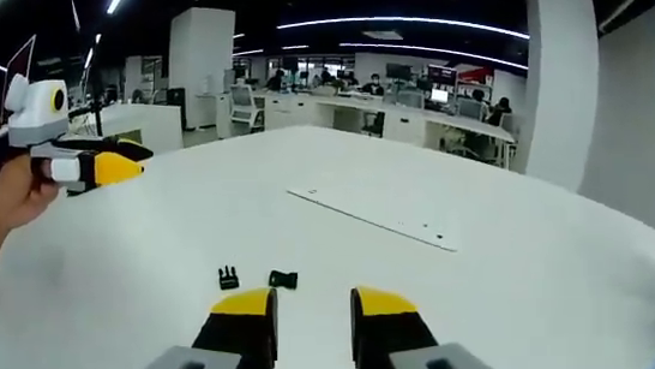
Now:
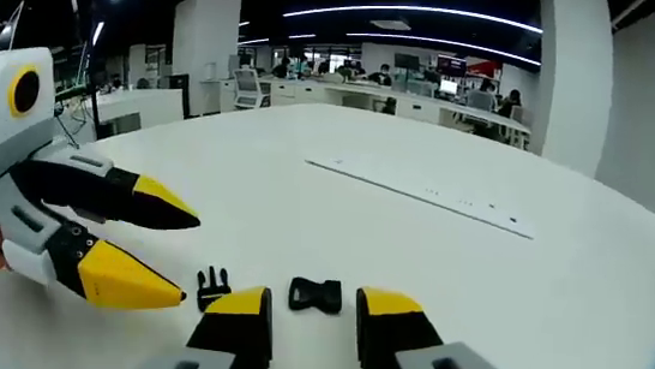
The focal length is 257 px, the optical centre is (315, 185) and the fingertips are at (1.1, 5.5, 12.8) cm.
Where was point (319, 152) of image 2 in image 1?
[300, 181]
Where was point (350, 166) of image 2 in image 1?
[322, 196]
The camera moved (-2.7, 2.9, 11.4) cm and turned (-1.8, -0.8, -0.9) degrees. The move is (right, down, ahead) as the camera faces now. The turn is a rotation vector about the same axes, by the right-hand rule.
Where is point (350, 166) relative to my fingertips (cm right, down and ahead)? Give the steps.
Same point in image 1: (322, 196)
Lens distortion: small
Without the rotation = (322, 196) rotated by (1.8, 0.8, 0.9) degrees = (325, 188)
Shift in x = 325 - 350 = -25 px
Pixels from centre = 325 - 315 = 10 px
Depth = (focal length * move right - pixels from centre * move ahead) / shift = (257 * (-2.7) - 10 * 11.4) / (-25) = (-693.9 - 114) / (-25) = -807.9 / (-25) = 32.3 cm
Right of the camera ≈ 4.5 cm
Down from the camera ≈ -2.5 cm
Offset = (right, down, depth) - fingertips = (4.5, -2.5, 32.3) - (1.1, 5.5, 12.8) = (3.4, -8.0, 19.5) cm
Between the fingers? no
